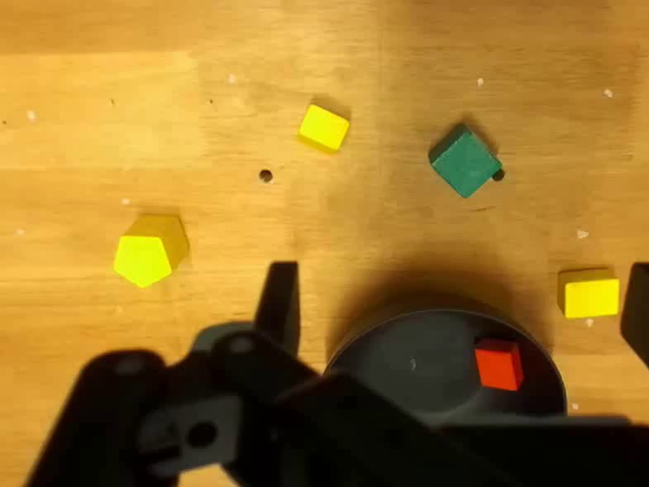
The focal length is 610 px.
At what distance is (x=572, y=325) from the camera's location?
445 mm

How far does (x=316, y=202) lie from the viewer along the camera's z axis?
427mm

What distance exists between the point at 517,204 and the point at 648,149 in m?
0.091

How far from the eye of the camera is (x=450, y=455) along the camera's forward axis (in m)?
0.076

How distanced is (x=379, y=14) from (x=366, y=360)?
24.8cm

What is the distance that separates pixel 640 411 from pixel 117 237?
16.67 inches

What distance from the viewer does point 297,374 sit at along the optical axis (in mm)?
104

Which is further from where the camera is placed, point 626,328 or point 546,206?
point 546,206

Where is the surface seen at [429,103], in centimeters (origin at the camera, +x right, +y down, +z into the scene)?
(6.9, -9.2, 39.3)

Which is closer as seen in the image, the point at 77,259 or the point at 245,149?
the point at 245,149

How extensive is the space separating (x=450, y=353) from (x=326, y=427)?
0.393m

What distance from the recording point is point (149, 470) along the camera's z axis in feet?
0.337

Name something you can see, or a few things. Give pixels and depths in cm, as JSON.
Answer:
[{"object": "red block", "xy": [500, 366], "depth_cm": 43.7}, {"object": "teal block", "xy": [465, 161], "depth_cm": 38.0}, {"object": "oblong yellow block", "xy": [590, 299], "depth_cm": 41.5}, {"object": "small yellow block", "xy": [324, 129], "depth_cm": 38.6}, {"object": "black bowl", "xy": [398, 350], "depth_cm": 46.4}, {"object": "yellow pentagonal block", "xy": [142, 259], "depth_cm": 41.0}]

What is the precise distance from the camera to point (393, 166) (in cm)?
41.2

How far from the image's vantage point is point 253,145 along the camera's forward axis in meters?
0.416

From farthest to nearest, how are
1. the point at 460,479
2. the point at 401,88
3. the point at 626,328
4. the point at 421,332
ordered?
the point at 421,332, the point at 401,88, the point at 626,328, the point at 460,479

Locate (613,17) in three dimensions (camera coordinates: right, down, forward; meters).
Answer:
(0.178, -0.139, 0.362)

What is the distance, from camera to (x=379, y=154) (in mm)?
409
